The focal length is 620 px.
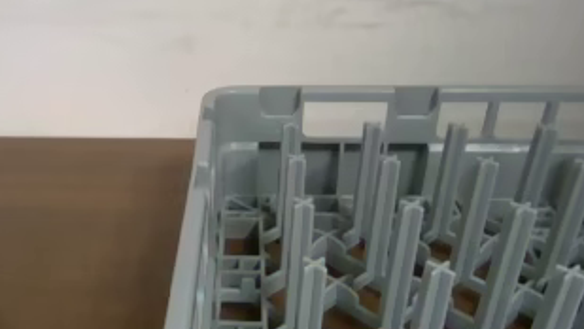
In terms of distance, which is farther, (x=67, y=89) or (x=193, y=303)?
(x=67, y=89)

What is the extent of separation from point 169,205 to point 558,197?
295 mm

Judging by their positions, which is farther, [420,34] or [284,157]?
[420,34]

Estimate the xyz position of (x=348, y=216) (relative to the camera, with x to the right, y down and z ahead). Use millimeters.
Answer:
(39, 39, 465)

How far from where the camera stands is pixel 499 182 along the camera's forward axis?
50.1 cm

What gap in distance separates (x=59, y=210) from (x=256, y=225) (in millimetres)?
166

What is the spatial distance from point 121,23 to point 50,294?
0.946 feet

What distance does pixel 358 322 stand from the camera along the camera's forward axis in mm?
373

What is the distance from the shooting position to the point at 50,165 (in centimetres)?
55.6

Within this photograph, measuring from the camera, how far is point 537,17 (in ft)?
1.936

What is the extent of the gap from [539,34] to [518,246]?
12.60 inches

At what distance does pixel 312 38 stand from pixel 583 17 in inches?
8.89

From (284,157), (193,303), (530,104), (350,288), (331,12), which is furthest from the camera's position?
(331,12)

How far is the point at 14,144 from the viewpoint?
592 mm

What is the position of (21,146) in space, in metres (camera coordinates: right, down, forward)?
(-0.274, -0.020, 0.588)

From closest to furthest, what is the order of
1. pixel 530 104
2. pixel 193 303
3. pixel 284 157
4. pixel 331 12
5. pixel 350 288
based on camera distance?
pixel 193 303
pixel 350 288
pixel 284 157
pixel 530 104
pixel 331 12

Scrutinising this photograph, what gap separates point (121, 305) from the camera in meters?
0.378

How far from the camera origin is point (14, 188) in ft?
1.670

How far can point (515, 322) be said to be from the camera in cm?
38.2

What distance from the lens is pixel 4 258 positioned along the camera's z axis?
0.413m

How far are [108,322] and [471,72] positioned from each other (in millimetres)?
408

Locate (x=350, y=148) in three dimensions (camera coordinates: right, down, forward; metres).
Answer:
(0.041, -0.011, 0.486)

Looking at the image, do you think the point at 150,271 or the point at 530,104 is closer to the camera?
the point at 150,271
